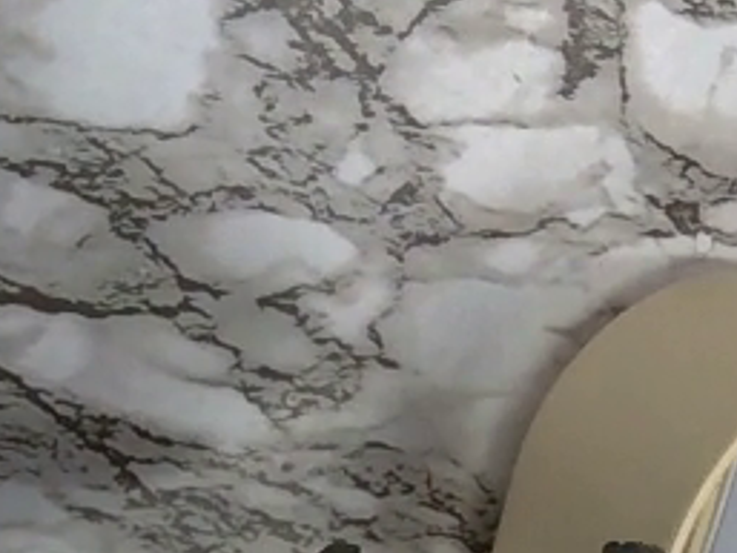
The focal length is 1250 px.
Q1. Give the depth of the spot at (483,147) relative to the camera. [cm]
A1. 17.4 cm

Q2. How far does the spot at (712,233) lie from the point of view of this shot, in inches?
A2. 7.8 in

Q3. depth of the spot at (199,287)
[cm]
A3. 16.1 cm

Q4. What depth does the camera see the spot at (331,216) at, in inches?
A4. 6.6 in

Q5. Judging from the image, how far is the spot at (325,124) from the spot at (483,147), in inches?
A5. 0.9 in

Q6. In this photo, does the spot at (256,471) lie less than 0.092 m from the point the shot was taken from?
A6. no

